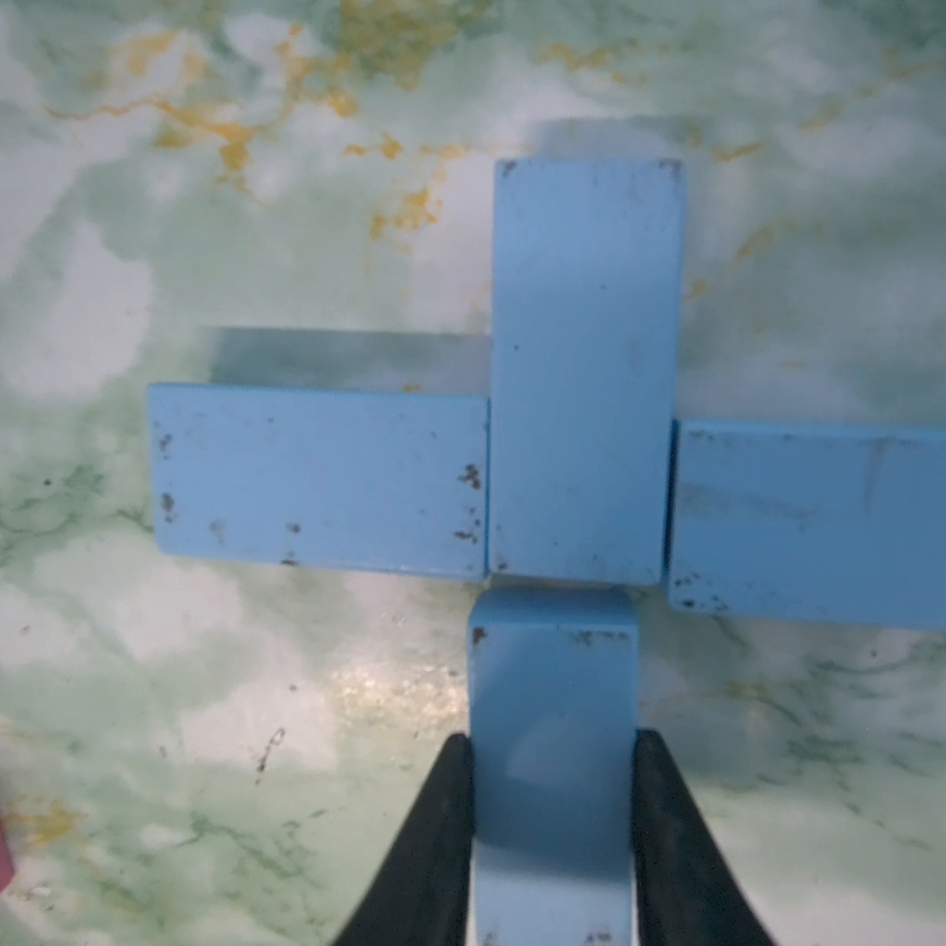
Looking at the blue crossbar block near 320,480, how wide is it?
29 millimetres

Can u tell how long the blue crossbar block near 320,480 is
59 millimetres

What distance separates the blue stem block near 586,368 from the blue crossbar block near 320,480?
49 millimetres

what depth is the light blue block near 553,679 at
86 millimetres

Could you estimate how far the blue crossbar block near 320,480 is from the camera?
91 millimetres

